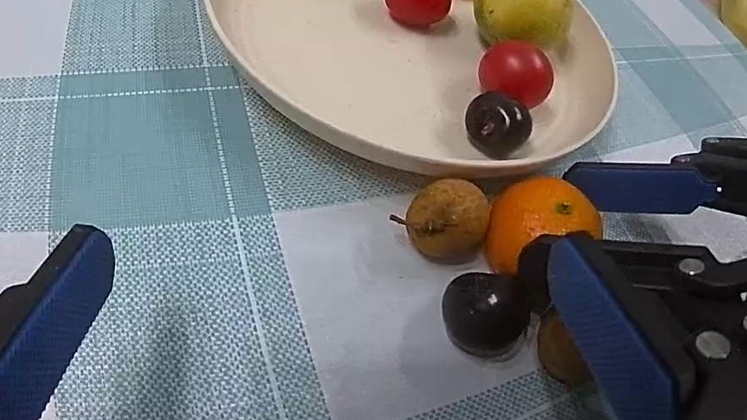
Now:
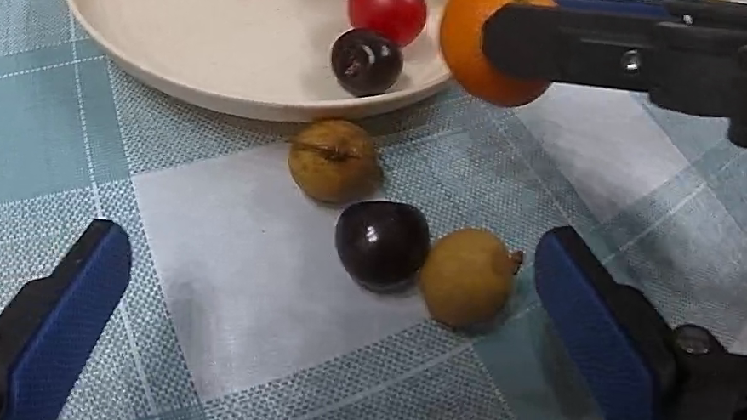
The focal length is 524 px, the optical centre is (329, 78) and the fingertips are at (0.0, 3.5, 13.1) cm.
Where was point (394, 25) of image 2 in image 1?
[522, 91]
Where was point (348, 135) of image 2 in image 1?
[462, 198]
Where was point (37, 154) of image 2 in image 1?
[170, 178]
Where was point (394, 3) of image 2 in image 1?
[525, 69]
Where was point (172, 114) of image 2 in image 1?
[311, 154]
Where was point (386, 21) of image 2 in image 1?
[516, 86]
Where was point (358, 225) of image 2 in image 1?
[472, 294]
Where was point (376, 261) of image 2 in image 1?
[481, 329]
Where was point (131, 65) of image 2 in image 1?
[277, 97]
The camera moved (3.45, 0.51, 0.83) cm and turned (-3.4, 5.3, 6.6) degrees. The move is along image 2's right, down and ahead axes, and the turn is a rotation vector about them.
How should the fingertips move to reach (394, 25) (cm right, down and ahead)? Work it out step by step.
Match in image 1: (522, 91)
Lens distortion: too large to triangulate
Depth ≈ 19.9 cm
Right of the camera = (x - centre x) * depth / focal length = (394 - 329) * 19.9 / 524 = 2.5 cm
Down from the camera = (y - centre y) * depth / focal length = (25 - 78) * 19.9 / 524 = -2.0 cm
From the fingertips = (right, down, depth) - fingertips = (2.5, -2.0, 19.9) - (0.0, 3.5, 13.1) = (2.5, -5.5, 6.8) cm
Is that point where the fingertips would close? no
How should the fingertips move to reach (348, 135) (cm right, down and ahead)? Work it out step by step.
Match in image 1: (462, 198)
Lens distortion: too large to triangulate
Depth ≈ 15.5 cm
Right of the camera = (x - centre x) * depth / focal length = (348 - 329) * 15.5 / 524 = 0.6 cm
Down from the camera = (y - centre y) * depth / focal length = (135 - 78) * 15.5 / 524 = 1.7 cm
From the fingertips = (right, down, depth) - fingertips = (0.6, 1.7, 15.5) - (0.0, 3.5, 13.1) = (0.6, -1.8, 2.4) cm
Is that point where the fingertips would close? no
